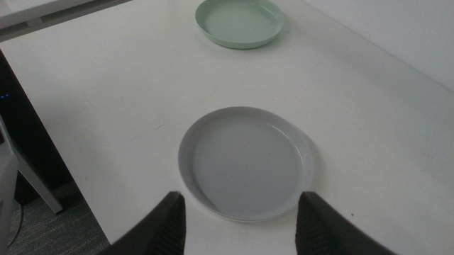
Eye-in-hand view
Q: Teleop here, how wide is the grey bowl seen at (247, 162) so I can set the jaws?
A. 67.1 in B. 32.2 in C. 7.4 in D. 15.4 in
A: C
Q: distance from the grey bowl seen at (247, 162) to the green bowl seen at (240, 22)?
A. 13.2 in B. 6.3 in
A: A
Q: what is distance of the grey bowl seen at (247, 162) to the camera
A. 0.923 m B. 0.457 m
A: B
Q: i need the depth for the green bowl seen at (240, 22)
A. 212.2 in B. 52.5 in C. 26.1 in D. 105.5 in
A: C
